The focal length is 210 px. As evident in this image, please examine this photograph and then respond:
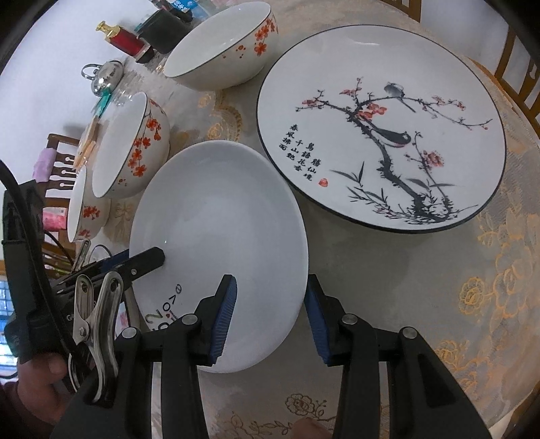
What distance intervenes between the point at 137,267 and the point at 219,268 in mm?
70

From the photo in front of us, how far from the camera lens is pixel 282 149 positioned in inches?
4.94

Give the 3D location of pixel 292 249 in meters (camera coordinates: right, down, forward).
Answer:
(0.012, 0.013, 0.117)

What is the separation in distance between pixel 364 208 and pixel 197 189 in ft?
0.43

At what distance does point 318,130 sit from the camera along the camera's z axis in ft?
0.43

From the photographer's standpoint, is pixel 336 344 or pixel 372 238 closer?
pixel 336 344

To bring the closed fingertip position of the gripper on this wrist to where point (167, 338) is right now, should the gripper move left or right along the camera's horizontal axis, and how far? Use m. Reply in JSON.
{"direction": "left", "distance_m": 0.042}

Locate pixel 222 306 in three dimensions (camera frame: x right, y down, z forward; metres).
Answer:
(-0.023, 0.038, 0.093)

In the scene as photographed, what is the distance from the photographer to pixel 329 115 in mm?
130

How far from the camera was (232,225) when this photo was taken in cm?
15.4

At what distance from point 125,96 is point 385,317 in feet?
2.14

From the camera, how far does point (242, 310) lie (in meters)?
0.14

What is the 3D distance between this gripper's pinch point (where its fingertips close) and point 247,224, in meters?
0.05

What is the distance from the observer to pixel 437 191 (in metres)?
0.09

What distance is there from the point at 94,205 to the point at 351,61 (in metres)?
0.35

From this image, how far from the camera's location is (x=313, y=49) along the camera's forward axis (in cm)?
12.3

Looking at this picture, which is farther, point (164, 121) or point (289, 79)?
point (164, 121)

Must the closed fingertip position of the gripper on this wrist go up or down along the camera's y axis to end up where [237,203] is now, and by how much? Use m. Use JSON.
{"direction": "up", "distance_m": 0.054}

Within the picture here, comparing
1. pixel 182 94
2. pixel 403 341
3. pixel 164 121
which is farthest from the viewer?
pixel 182 94

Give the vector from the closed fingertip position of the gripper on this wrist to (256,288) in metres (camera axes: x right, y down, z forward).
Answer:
(-0.011, 0.006, 0.009)

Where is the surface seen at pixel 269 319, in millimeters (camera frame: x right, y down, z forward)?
(-1, 58, 121)

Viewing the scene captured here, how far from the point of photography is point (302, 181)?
0.370 ft

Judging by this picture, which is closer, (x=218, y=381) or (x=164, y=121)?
(x=218, y=381)

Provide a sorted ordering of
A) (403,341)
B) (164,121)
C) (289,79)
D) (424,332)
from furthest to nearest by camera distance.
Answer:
(164,121)
(289,79)
(424,332)
(403,341)

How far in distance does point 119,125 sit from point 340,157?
0.863 feet

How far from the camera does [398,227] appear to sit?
0.09 meters

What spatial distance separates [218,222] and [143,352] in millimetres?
113
